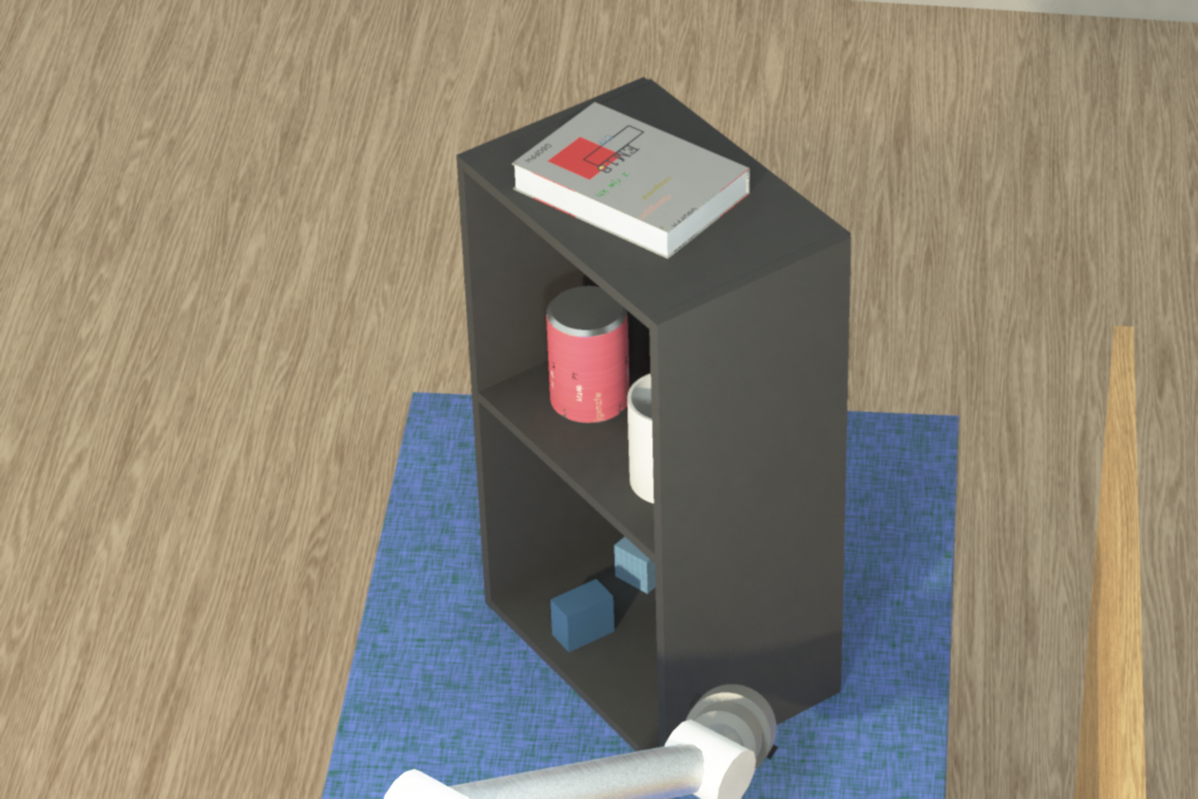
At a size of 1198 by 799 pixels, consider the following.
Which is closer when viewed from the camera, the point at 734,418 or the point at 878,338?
the point at 734,418

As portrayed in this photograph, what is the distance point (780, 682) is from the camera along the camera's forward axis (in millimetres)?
3300

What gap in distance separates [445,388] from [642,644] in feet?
5.239

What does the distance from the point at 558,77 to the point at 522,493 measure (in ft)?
7.345

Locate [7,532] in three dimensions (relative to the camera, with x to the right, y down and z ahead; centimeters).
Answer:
(-80.0, 18.0, 474.9)

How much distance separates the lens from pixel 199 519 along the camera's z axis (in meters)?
4.759

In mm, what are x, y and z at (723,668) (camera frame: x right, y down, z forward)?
(114, 248, 3236)

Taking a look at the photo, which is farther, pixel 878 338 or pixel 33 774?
pixel 878 338

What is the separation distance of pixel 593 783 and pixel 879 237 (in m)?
2.440

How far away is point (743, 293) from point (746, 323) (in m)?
0.034

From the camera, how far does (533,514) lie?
3431 mm

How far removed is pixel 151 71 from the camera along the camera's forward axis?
18.392 feet

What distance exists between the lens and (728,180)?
3045 millimetres

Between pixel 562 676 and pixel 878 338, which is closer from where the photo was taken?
pixel 562 676

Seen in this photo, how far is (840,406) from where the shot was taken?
10.289ft

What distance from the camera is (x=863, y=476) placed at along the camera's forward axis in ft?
11.841

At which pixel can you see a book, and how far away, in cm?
[631,179], 305.0 cm

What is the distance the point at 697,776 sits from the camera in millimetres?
2943
